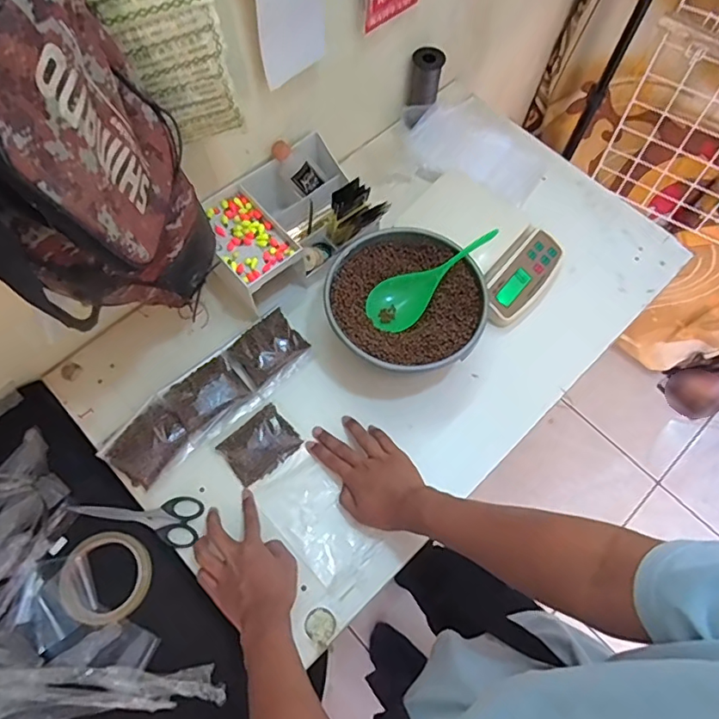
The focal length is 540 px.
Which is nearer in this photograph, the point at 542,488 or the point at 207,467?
the point at 207,467

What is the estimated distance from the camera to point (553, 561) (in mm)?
406

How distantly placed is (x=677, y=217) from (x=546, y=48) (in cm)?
44.3

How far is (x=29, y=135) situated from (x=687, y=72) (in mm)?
1011

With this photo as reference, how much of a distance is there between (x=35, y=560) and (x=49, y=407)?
0.624ft

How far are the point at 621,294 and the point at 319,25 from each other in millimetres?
551

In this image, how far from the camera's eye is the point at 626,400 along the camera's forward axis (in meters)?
1.469

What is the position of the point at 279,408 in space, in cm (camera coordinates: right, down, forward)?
(-10.6, 6.4, 71.0)

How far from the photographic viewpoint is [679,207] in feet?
3.593

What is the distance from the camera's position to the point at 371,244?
2.338 ft

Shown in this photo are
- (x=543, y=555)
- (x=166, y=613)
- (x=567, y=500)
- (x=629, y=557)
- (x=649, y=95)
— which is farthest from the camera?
(x=567, y=500)

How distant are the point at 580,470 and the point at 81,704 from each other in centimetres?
117.9

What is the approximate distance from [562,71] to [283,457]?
0.998m

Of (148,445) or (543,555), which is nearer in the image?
(543,555)

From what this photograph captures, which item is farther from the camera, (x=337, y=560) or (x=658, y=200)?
(x=658, y=200)

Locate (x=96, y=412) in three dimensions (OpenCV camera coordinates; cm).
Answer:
(-33.9, 6.8, 69.7)

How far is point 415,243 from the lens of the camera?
712mm

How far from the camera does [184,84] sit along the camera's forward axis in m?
0.507

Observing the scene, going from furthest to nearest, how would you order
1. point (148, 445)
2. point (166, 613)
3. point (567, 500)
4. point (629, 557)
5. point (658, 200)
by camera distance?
1. point (567, 500)
2. point (658, 200)
3. point (148, 445)
4. point (166, 613)
5. point (629, 557)

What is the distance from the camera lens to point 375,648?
3.900 ft

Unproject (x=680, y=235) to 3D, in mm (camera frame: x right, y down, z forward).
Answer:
(681, -263, 1143)

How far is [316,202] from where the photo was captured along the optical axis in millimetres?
797

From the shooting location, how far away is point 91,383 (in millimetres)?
716
